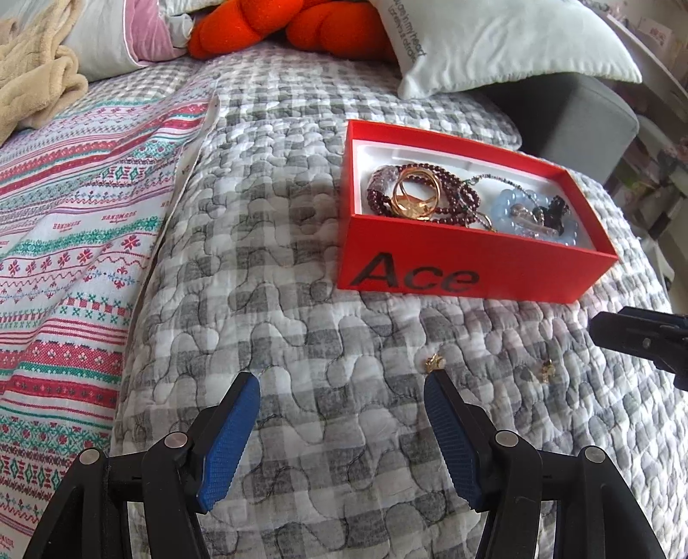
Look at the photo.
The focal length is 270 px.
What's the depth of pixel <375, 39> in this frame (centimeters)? Roughly 42.1 centimeters from the viewpoint.
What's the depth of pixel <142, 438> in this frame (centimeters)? Roughly 12.6 centimeters from the viewpoint.
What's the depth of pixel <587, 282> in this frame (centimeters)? Roughly 17.4 centimeters from the viewpoint.
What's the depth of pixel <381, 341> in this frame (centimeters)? Roughly 16.5 centimeters from the viewpoint.
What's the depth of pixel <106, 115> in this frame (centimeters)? Roughly 34.2 centimeters from the viewpoint.
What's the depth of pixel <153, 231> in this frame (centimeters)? Roughly 23.0 centimeters from the viewpoint.
